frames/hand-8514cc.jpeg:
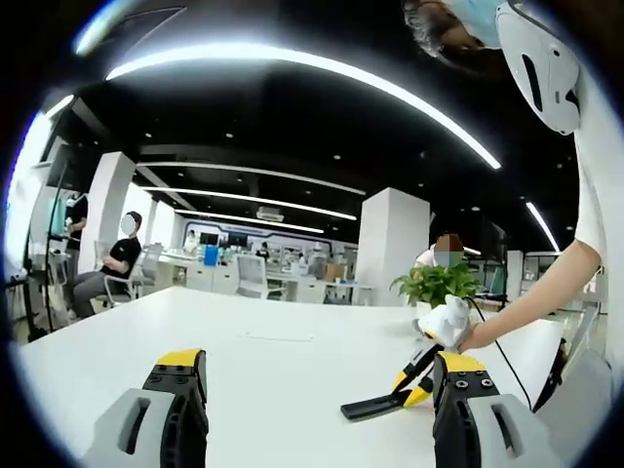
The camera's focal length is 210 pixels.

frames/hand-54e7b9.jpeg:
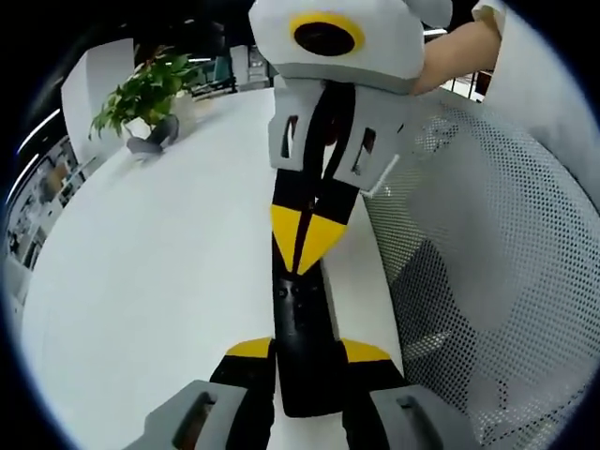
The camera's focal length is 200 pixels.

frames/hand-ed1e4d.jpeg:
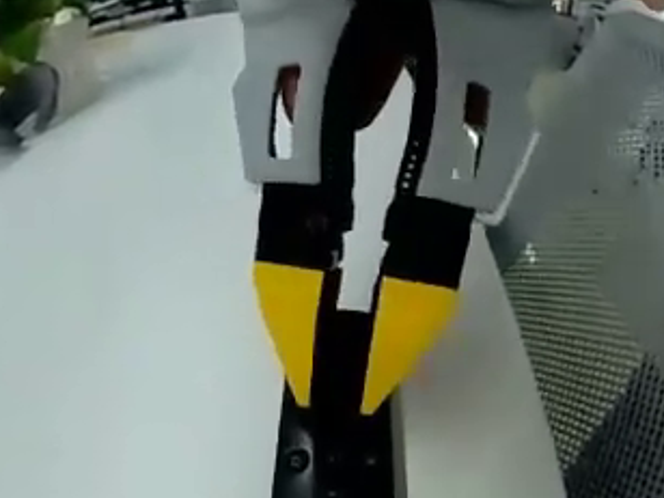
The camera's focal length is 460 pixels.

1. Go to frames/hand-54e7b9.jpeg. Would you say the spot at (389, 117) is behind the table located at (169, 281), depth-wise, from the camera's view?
no
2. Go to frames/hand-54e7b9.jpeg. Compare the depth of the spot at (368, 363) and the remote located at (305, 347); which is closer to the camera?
the spot at (368, 363)
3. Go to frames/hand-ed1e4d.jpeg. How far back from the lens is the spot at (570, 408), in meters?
around 0.18 m
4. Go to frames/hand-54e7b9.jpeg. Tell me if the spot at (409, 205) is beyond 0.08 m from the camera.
yes
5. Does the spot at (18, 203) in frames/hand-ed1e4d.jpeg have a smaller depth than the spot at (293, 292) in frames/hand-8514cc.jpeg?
yes
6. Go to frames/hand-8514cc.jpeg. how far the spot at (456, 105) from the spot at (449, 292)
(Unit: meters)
around 1.77 m
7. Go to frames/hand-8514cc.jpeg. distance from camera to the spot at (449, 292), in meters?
around 0.65 m
